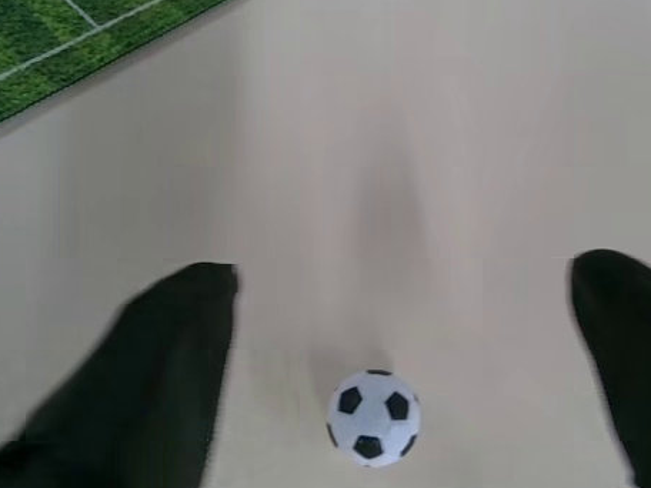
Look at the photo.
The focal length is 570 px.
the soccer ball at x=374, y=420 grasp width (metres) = 0.023
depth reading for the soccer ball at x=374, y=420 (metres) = 0.136
